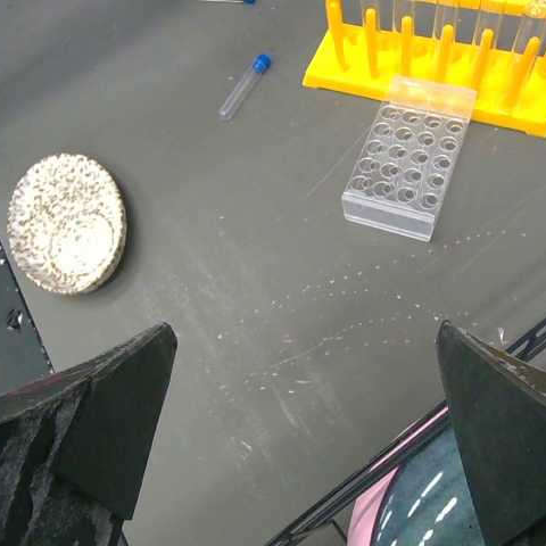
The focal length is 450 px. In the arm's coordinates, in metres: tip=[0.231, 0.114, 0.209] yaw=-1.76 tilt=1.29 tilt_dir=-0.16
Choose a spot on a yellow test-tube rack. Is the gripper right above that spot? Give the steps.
Yellow test-tube rack: at (357, 59)
Going straight down, the gripper lands at: (341, 411)
Error right in the image ≈ 0.027 m
Error up in the image ≈ 0.328 m
Image right, in the arm's axes = (cos(yaw), sin(yaw)) = (cos(-1.76), sin(-1.76)) = (-0.188, -0.982)
Image up, in the arm's axes = (-sin(yaw), cos(yaw)) = (0.982, -0.188)
Move = error right · image right + error up · image up = 0.027 · (-0.188, -0.982) + 0.328 · (0.982, -0.188) = (0.317, -0.088) m
New position = tip + move = (0.231, 0.114) + (0.317, -0.088) = (0.548, 0.026) m
Length of the move = √(0.317² + (-0.088)²) = 0.329 m
Lined up (within 0.02 m)? 0.329 ≥ 0.02, so no
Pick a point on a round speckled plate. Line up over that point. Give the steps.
Round speckled plate: at (67, 218)
Going straight down, the gripper lands at: (341, 411)
Error right in the image ≈ -0.260 m
Error up in the image ≈ 0.181 m
Image right, in the arm's axes = (cos(yaw), sin(yaw)) = (cos(-1.76), sin(-1.76)) = (-0.188, -0.982)
Image up, in the arm's axes = (-sin(yaw), cos(yaw)) = (0.982, -0.188)
Move = error right · image right + error up · image up = -0.260 · (-0.188, -0.982) + 0.181 · (0.982, -0.188) = (0.227, 0.221) m
New position = tip + move = (0.231, 0.114) + (0.227, 0.221) = (0.458, 0.335) m
Length of the move = √(0.227² + 0.221²) = 0.317 m
Lined up before moving (within 0.02 m)? 0.317 ≥ 0.02, so no
